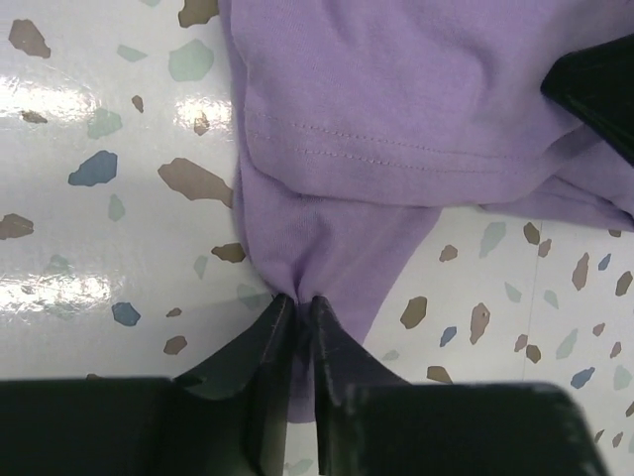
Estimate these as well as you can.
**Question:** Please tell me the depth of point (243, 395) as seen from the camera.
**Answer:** It's about 6.2 cm away.

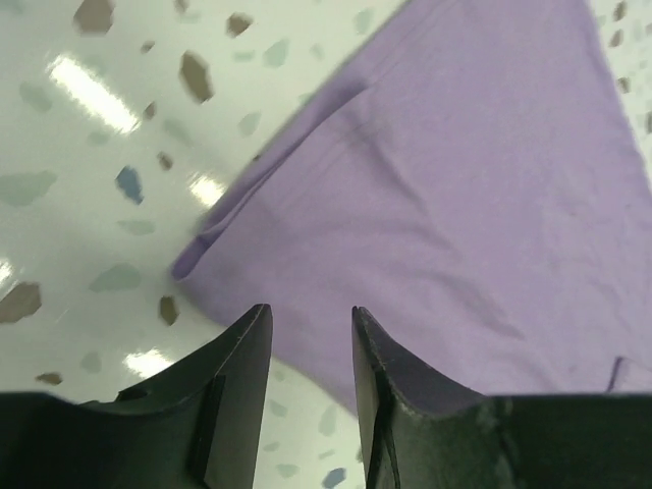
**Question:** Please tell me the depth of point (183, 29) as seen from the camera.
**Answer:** It's about 17.2 cm away.

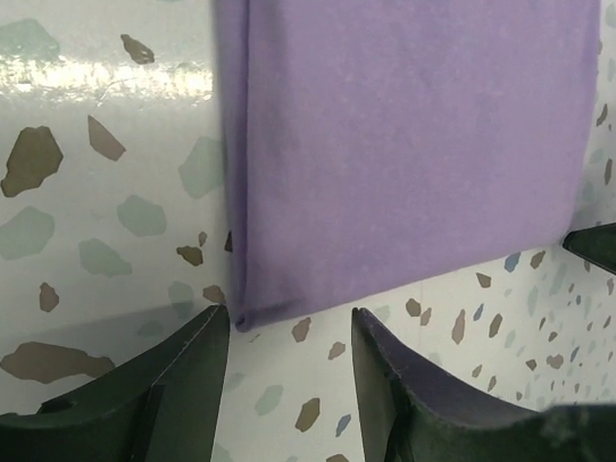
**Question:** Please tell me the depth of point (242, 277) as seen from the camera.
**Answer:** It's about 16.3 cm away.

